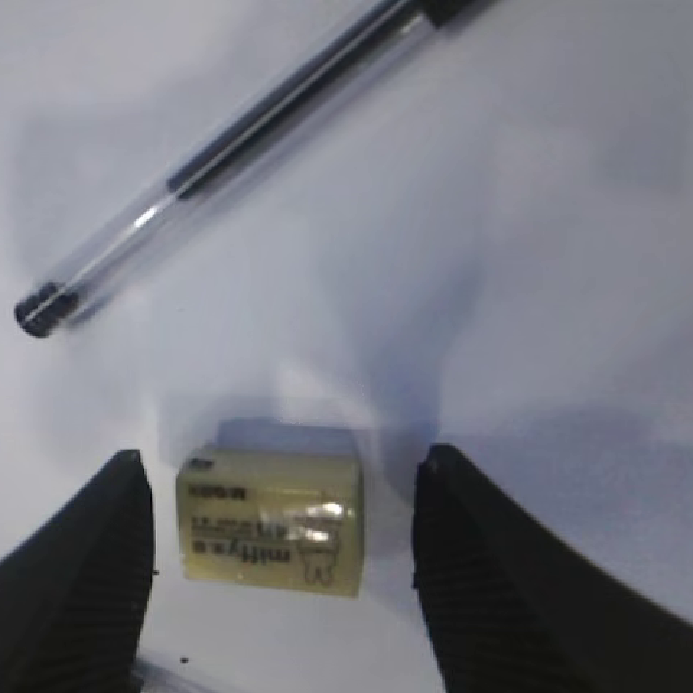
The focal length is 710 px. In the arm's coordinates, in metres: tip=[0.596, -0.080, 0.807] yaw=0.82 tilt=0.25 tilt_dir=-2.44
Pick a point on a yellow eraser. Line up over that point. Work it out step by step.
Yellow eraser: pixel (275, 521)
Going straight down, the gripper lands at: (278, 468)
Error right in the picture ~ 0.000 m
Error up in the picture ~ -0.008 m
Picture right, in the arm's axes = (cos(yaw), sin(yaw)) = (cos(0.82), sin(0.82)) = (0.682, 0.731)
Picture up, in the arm's axes = (-sin(yaw), cos(yaw)) = (-0.731, 0.682)
Move = error right * picture right + error up * picture up = 0.000 * (0.682, 0.731) + (-0.008) * (-0.731, 0.682) = (0.006, -0.005) m
Target = tip + move = (0.596, -0.080) + (0.006, -0.005) = (0.602, -0.085) m
Length of the move = sqrt(0.006**2 + (-0.005)**2) = 0.008 m
Lined up before the move (within 0.02 m)? 0.008 < 0.02, so yes
